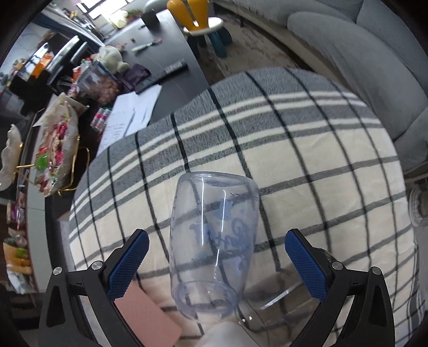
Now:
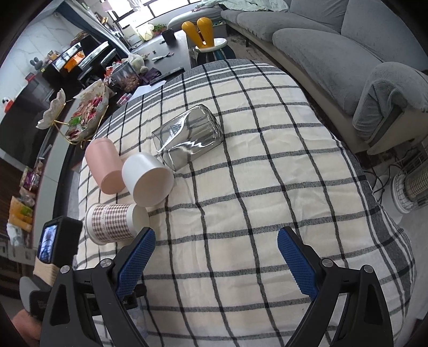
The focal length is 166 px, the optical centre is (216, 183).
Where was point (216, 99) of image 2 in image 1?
[314, 186]
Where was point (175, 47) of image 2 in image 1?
[161, 32]
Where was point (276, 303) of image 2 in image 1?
out of view
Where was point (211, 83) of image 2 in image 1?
[291, 133]
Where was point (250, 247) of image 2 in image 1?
out of view
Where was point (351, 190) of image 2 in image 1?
[408, 286]
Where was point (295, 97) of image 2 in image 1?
[398, 182]
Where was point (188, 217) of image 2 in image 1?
out of view
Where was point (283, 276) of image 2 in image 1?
out of view
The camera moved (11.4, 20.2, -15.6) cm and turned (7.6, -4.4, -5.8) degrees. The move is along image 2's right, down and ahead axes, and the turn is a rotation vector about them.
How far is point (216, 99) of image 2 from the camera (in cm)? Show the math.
Match in image 1: (314, 186)
Lens distortion: too large to triangulate
Estimated depth ~ 29.9 cm
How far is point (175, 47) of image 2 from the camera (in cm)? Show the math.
Match in image 1: (161, 32)
Lens distortion: too large to triangulate
Estimated depth ~ 74.7 cm
